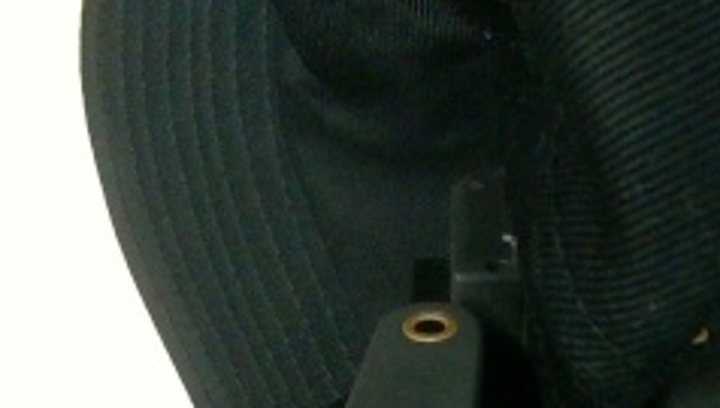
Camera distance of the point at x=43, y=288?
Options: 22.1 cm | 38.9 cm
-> 38.9 cm
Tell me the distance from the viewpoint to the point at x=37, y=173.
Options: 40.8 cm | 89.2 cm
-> 40.8 cm
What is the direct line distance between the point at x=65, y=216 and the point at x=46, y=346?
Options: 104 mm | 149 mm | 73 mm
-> 73 mm
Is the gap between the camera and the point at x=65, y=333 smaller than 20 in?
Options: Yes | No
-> Yes
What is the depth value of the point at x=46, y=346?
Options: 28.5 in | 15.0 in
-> 15.0 in
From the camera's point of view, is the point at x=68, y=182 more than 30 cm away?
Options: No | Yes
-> Yes
